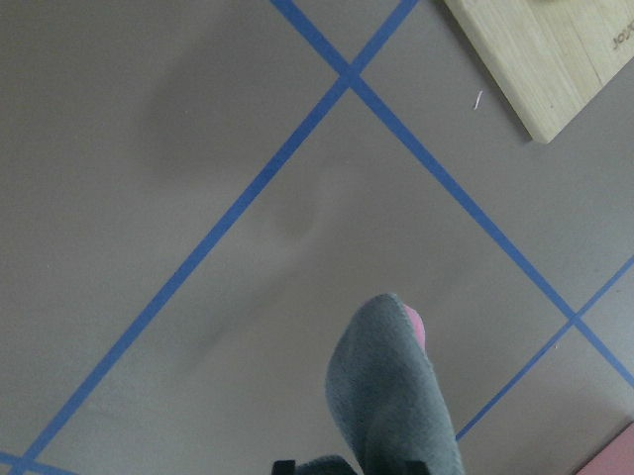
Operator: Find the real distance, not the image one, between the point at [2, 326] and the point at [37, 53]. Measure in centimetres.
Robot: About 19 centimetres apart.
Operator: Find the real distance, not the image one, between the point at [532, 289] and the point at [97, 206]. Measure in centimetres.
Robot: About 41 centimetres apart.
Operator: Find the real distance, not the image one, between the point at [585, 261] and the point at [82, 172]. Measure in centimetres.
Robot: About 48 centimetres apart.
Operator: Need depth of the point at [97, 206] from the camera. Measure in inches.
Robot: Looks like 12 inches.
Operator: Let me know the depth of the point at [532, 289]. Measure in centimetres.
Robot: I'd say 48 centimetres.
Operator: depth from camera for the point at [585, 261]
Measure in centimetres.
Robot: I'd estimate 49 centimetres.
